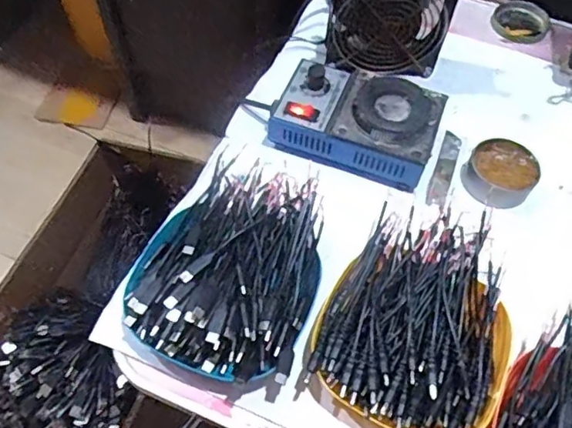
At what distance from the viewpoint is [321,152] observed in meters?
0.53

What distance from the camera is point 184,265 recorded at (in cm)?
42.8

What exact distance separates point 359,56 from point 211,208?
0.25 meters

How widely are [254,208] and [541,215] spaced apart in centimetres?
27.4

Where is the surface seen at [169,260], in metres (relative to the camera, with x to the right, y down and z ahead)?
(-0.088, 0.035, 0.429)

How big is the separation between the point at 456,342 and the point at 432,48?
0.32 m

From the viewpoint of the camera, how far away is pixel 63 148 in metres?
1.35

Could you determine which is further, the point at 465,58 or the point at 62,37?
the point at 62,37

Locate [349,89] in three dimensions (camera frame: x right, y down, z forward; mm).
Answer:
(61, -119, 544)

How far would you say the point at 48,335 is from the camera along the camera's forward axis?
71.4cm

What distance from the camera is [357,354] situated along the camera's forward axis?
15.86 inches

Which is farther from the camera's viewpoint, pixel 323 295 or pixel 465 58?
pixel 465 58

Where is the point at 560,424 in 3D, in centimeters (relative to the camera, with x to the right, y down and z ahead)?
(17.7, 13.6, 36.4)

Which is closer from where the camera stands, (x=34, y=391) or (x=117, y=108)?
(x=34, y=391)

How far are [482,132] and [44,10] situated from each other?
3.657 feet

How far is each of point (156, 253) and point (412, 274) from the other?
0.20m

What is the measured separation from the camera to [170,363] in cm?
40.6

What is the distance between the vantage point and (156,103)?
127.9 cm

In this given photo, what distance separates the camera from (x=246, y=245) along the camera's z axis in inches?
17.10

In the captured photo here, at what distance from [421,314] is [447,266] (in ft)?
0.14

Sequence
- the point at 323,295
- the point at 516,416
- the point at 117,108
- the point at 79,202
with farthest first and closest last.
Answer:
the point at 117,108 → the point at 79,202 → the point at 323,295 → the point at 516,416

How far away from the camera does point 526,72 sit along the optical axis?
633 mm

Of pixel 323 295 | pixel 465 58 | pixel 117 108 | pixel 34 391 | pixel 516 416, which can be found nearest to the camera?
pixel 516 416
